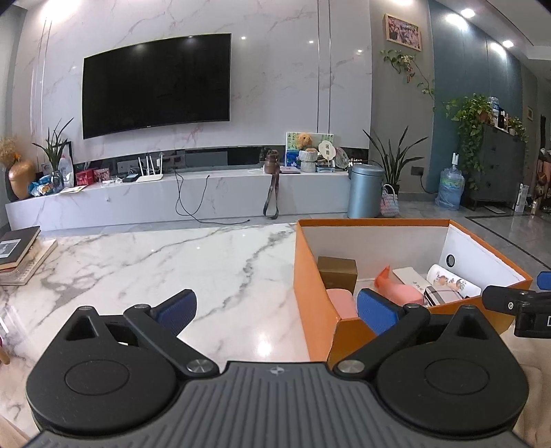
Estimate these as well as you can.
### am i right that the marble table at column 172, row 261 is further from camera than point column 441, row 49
No

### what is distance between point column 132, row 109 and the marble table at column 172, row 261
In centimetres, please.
Best guess: 167.0 cm.

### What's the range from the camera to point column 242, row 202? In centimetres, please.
181.4 cm.

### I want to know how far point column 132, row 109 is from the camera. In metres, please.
The camera is 1.537 m from point column 132, row 109.

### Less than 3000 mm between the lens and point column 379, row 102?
Yes

